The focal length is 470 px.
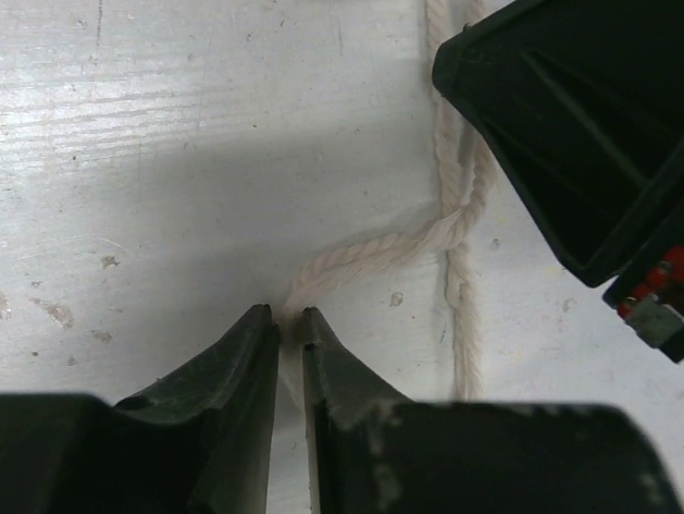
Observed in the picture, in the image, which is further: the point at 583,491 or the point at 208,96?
the point at 208,96

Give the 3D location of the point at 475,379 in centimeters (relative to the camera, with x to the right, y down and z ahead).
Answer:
(5.1, 4.7, 18.7)

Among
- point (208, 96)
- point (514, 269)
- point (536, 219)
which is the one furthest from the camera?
point (514, 269)

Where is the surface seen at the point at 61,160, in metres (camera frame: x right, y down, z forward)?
(-0.076, -0.026, 0.122)

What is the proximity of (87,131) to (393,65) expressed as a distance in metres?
0.09

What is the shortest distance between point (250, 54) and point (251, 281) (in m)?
0.07

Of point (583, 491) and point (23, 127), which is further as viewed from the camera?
point (23, 127)

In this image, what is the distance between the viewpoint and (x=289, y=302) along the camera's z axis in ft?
0.50

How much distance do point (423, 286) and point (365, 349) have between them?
30 millimetres

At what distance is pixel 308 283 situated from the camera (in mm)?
154

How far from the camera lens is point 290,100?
0.14 m

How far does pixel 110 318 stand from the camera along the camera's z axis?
0.438 ft

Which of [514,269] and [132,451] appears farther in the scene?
[514,269]

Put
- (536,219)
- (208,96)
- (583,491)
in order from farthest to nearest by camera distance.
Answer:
1. (208,96)
2. (536,219)
3. (583,491)

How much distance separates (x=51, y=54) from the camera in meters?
0.12

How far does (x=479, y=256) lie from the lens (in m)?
0.18

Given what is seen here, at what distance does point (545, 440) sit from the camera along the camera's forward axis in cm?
3.2

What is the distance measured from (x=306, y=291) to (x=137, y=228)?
0.184 ft

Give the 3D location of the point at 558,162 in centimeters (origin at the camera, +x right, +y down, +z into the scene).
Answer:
(4.9, -2.1, 11.1)

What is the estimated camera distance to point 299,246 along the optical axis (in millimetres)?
151

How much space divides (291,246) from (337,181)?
0.03 metres

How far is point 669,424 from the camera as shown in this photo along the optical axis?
23.4cm
